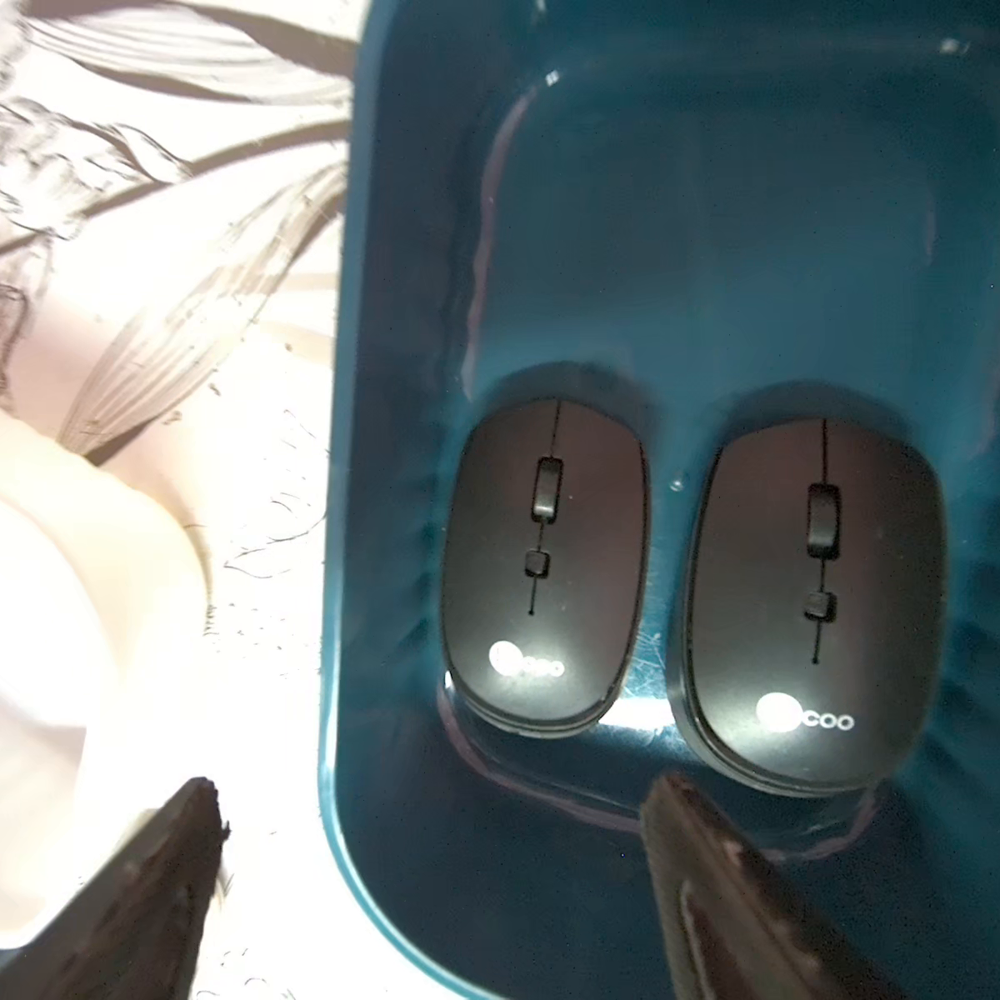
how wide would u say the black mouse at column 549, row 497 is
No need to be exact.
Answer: 0.06 m, roughly.
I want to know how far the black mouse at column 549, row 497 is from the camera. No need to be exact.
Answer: Approximately 0.16 m.
